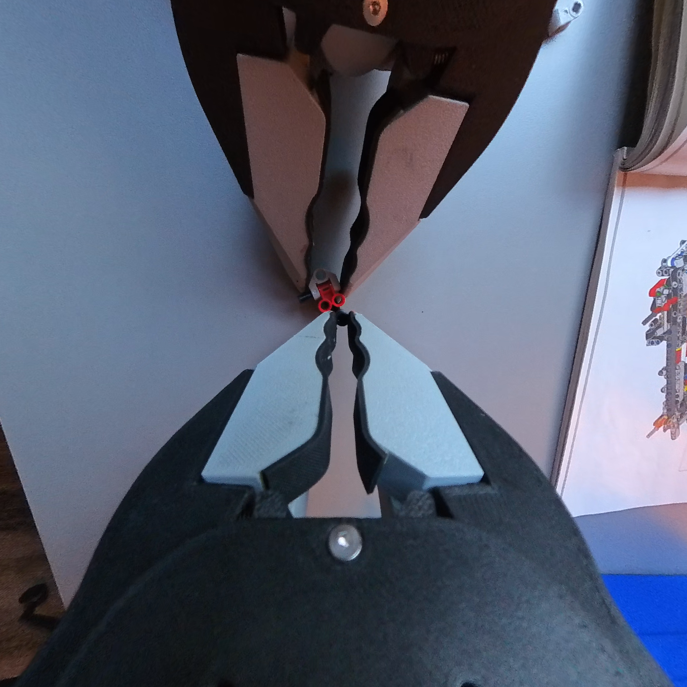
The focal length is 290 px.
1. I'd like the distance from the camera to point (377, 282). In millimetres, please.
175
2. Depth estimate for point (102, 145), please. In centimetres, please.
13.9
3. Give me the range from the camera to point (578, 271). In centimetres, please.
19.1
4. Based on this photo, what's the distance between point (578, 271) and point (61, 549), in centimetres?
38.5
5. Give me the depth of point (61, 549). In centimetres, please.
18.7
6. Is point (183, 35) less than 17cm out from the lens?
yes
